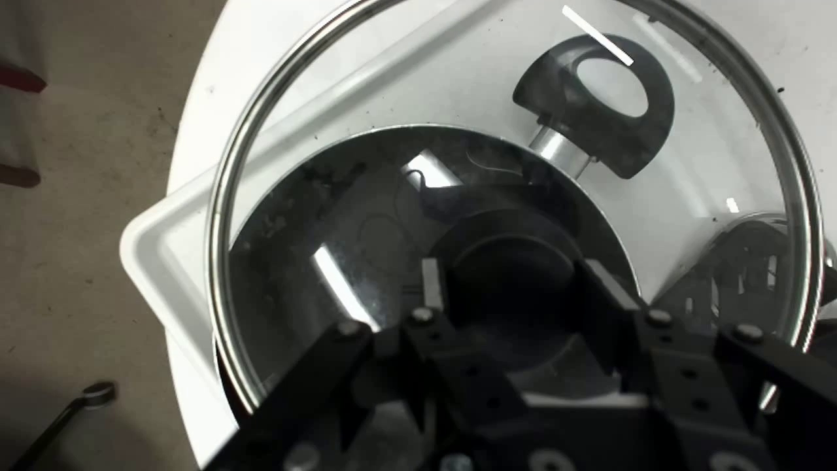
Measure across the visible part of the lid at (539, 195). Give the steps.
Actual size ≈ 24.6 cm
Edges: (210, 208), (813, 185)
Apparent size = sqrt((813 - 210)^2 + (208 - 185)^2) = 603 px
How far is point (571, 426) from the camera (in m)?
0.090
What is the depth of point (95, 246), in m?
1.122
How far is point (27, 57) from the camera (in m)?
1.095
